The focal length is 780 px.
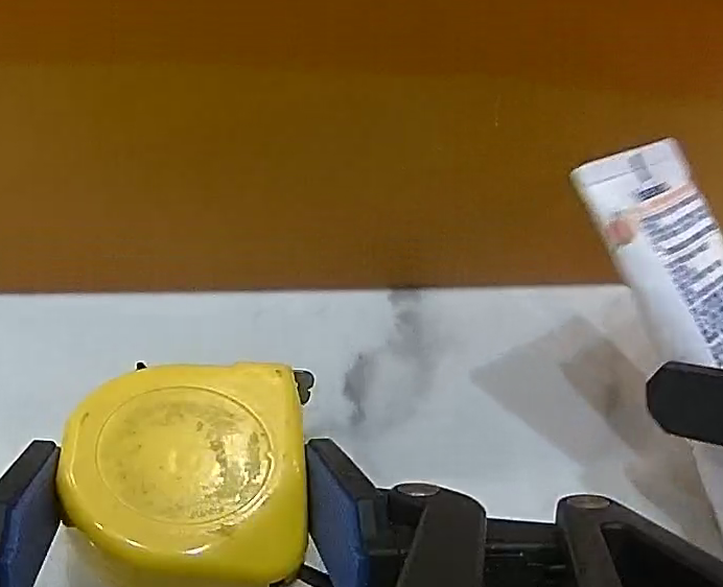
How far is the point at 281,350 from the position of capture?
223 mm

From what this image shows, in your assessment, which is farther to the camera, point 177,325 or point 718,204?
point 718,204

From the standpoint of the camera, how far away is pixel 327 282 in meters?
0.24

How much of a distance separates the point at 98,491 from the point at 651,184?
0.501 ft

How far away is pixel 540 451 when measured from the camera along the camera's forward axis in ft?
0.70

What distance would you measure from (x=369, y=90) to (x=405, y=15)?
0.02 m

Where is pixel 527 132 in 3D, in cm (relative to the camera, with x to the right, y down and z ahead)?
(5.0, -4.7, 22.5)

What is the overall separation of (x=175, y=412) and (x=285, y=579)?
0.04 m

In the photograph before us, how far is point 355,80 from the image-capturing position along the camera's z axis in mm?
201

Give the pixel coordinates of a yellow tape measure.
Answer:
(188, 486)

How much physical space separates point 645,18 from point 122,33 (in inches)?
5.79

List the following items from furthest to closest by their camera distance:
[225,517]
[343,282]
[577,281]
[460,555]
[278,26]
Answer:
[577,281]
[343,282]
[278,26]
[225,517]
[460,555]

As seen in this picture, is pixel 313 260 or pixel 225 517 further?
pixel 313 260

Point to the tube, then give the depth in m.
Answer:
[681,298], 0.182 m

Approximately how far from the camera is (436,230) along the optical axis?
0.24 meters

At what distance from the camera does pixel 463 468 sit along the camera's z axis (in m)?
0.20

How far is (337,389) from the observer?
0.707ft

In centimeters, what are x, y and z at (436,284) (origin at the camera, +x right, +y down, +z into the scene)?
(2.5, -0.3, 25.7)

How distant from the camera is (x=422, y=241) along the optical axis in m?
0.24
